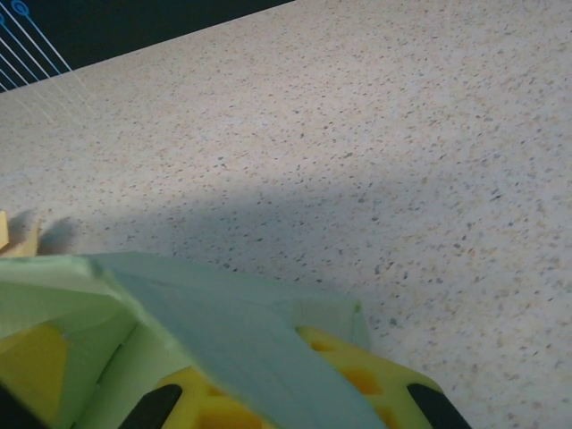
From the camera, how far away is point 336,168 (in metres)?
0.26

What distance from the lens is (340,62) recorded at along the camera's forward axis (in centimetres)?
33.4

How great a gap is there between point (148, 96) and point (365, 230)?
0.30 metres

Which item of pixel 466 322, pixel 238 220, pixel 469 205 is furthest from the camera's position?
pixel 238 220

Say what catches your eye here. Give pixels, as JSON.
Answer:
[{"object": "green panel", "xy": [242, 349]}]

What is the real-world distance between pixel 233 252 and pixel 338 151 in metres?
0.11

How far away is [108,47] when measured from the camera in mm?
469

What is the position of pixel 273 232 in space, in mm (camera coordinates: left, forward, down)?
(9, 241, 10)

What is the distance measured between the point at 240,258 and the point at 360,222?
83 millimetres

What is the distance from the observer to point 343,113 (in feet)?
0.95

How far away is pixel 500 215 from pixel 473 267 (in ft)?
0.13

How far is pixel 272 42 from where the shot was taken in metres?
0.39

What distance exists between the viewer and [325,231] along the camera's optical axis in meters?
0.23

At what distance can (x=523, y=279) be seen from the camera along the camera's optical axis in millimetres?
182

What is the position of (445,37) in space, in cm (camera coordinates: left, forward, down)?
(-14.3, 31.4, -16.4)

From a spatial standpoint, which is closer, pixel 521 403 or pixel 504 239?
pixel 521 403

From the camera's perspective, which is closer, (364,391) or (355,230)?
(364,391)

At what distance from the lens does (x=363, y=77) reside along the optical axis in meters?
0.31
